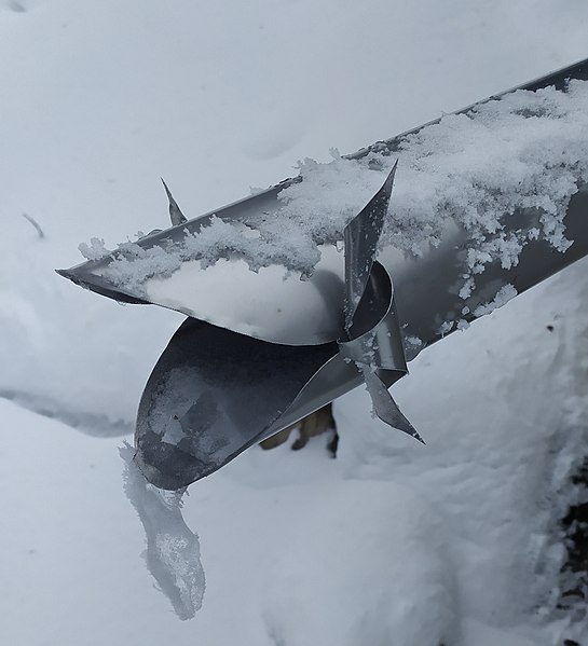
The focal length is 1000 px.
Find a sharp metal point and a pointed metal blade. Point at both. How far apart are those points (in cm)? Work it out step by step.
Sharp metal point: pixel (174, 207), depth ≈ 79.3 cm
Pointed metal blade: pixel (365, 246), depth ≈ 67.5 cm
Offset in the image plane ≈ 14.8 cm
Depth offset = 79.3 − 67.5 = 11.8 cm
Straight-line distance = √(offset in the image plane² + depth offset²) = √(14.8² + 11.8²) = 18.9 cm
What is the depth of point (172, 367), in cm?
72.4
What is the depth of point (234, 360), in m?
0.72
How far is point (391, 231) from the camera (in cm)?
74.1
